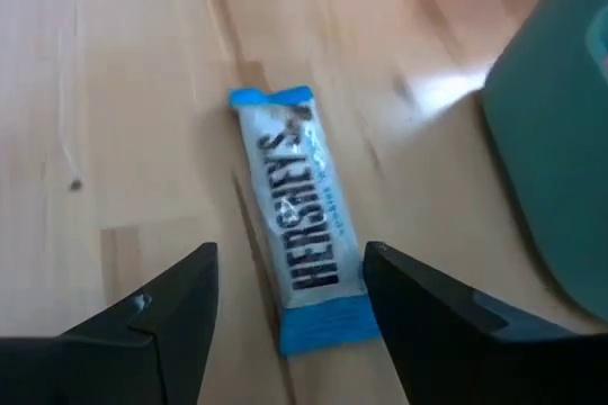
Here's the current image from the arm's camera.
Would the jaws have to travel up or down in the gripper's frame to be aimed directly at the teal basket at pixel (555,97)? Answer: up
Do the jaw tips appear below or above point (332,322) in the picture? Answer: above
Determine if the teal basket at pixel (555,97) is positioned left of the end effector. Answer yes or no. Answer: no
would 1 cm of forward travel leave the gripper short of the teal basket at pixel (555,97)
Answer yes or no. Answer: yes
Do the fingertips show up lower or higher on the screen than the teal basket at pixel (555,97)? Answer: lower
